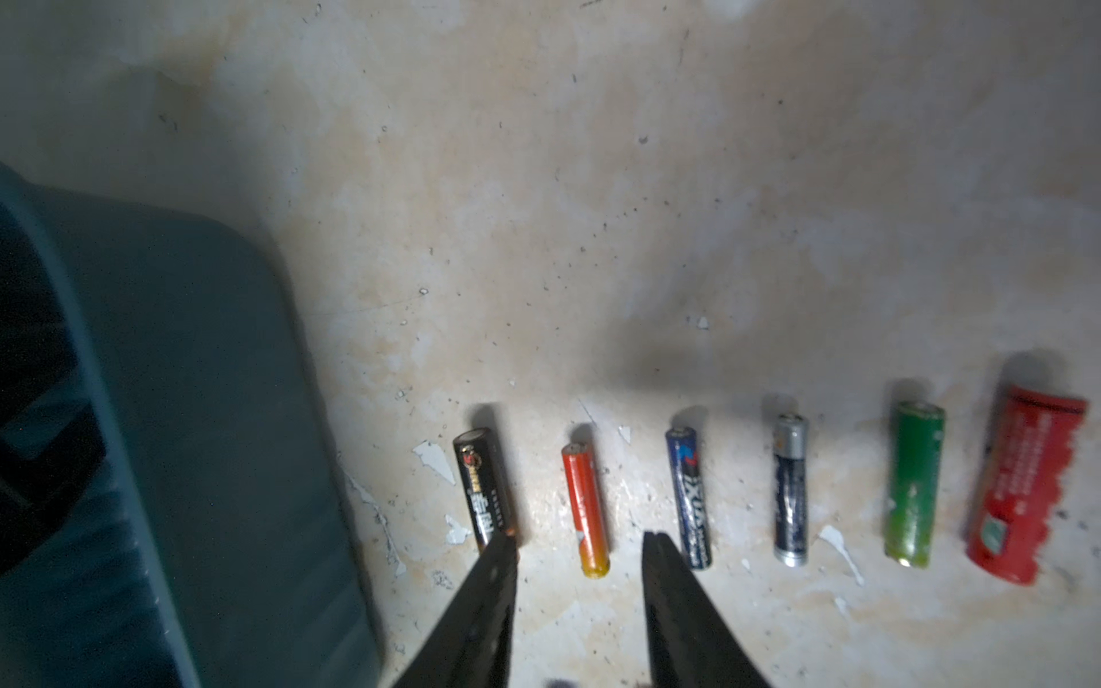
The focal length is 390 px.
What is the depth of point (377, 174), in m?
0.144
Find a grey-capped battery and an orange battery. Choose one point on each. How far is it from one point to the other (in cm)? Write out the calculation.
Grey-capped battery: at (789, 431), depth ≈ 11.2 cm
Orange battery: at (575, 452), depth ≈ 13.0 cm
Gap across the image ≈ 6.2 cm
Depth gap = 13.0 − 11.2 = 1.8 cm
Straight-line distance = √(gap across the image² + depth gap²) = √(6.2² + 1.8²) = 6.5 cm
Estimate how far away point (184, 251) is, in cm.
12.6
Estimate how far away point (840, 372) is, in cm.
11.5
